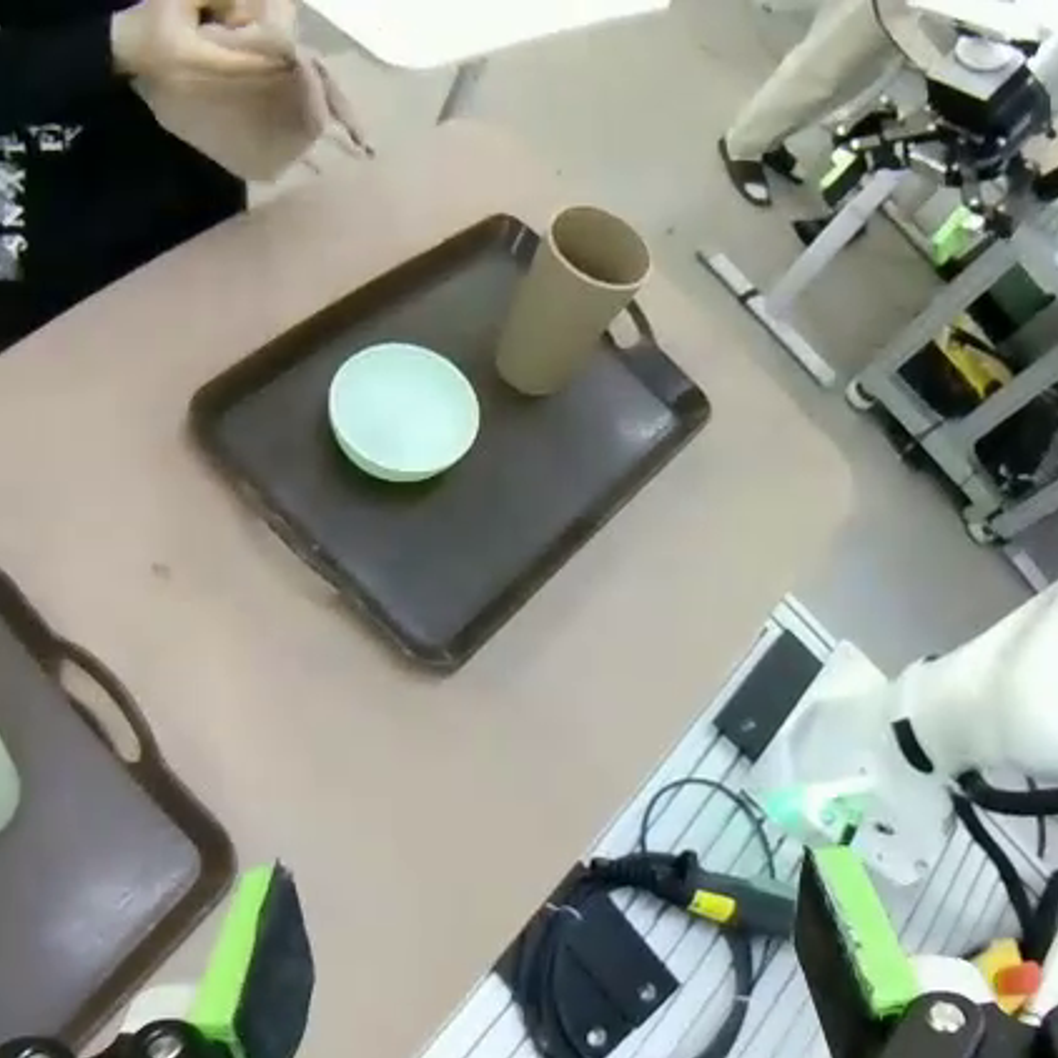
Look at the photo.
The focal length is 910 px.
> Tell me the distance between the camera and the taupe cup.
Approx. 64.8 cm
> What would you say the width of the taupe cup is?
Approx. 7.4 cm
